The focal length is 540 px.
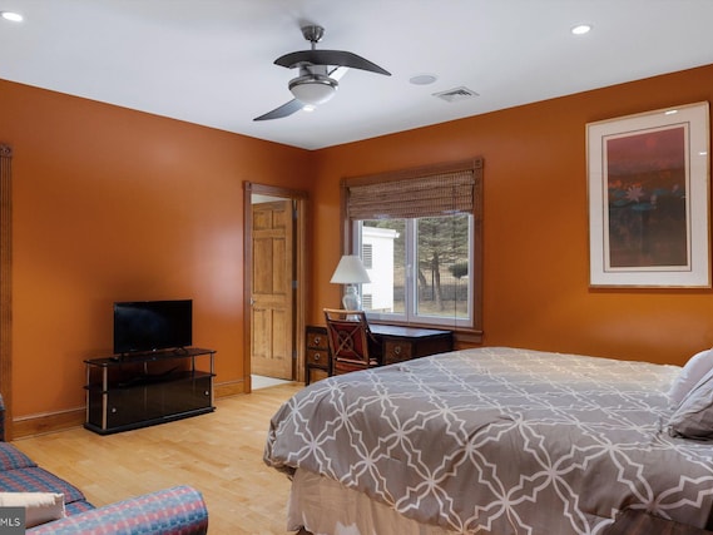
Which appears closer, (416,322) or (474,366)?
(474,366)

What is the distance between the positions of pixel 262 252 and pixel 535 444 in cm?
495

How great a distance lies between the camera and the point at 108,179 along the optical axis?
4.45m

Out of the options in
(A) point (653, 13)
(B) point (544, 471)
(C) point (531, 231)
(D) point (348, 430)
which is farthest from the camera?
(C) point (531, 231)

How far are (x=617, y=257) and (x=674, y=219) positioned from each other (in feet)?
1.47

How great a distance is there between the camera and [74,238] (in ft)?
13.9

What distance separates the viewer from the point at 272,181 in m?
5.80

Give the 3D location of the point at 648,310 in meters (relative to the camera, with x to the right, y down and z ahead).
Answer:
(2.08, 0.30, 3.94)

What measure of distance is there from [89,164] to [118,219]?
50 cm

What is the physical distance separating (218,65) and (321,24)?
95 centimetres

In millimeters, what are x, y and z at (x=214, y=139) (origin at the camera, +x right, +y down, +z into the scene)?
(-1381, -1245, 5233)

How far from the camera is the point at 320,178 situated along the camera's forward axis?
618 cm

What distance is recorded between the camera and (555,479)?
1.83m

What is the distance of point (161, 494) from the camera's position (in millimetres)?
1446

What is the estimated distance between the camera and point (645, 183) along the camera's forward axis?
12.9ft

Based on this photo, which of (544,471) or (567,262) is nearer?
(544,471)

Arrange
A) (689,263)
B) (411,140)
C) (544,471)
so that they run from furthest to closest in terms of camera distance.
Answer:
(411,140), (689,263), (544,471)

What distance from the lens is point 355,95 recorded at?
14.2 feet

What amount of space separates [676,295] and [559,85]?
5.66 ft

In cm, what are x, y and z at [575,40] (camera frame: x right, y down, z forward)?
(132, -137, 331)

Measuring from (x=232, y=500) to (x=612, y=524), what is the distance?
1980mm

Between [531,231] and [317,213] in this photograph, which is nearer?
[531,231]

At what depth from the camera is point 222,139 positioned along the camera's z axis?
5297 millimetres
